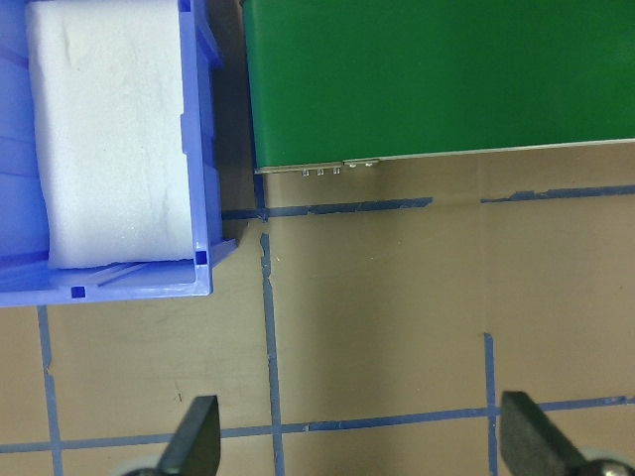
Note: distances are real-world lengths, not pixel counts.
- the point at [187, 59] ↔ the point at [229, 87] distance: 0.130m.
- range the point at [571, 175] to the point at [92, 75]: 0.504m.
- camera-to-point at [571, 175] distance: 0.500m.
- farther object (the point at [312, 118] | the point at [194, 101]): The point at [312, 118].
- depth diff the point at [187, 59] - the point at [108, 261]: -0.101m.
